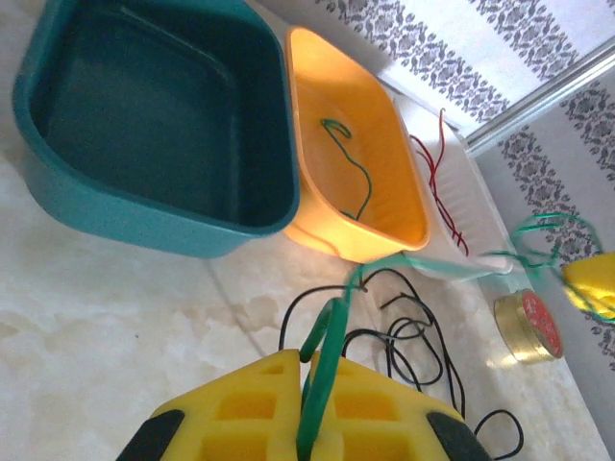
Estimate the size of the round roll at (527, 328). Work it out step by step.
Actual span ≈ 9.1 cm
Edges: (512, 294), (542, 360)
Apparent span = √((542 - 512)² + (360 - 294)²) = 72 px
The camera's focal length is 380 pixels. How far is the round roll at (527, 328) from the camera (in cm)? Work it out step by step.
Distance from the camera = focal length × actual span / apparent span = 380 × 9.1 / 72 = 48.0 cm
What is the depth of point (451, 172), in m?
0.56
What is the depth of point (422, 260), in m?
0.42
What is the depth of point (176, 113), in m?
0.31
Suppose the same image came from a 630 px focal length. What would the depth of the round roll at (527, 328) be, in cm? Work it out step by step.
Distance from the camera = focal length × actual span / apparent span = 630 × 9.1 / 72 = 79.6 cm
